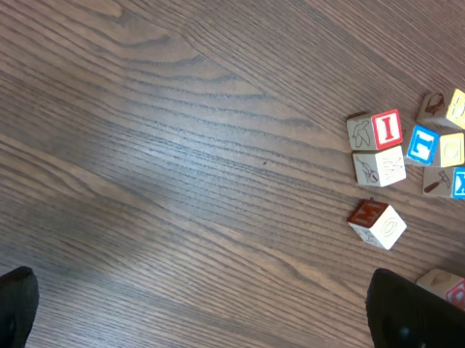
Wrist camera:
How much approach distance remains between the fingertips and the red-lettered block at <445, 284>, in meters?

0.164 m.

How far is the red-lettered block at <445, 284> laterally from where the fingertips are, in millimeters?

Right 251 mm.

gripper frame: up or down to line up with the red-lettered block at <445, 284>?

Down.

